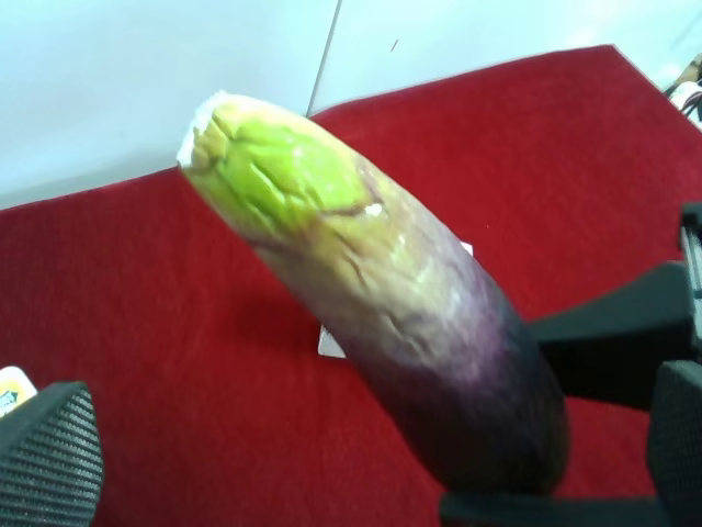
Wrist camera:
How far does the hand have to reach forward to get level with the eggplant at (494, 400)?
3.1 centimetres more.
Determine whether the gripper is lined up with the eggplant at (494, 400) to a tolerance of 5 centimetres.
Yep
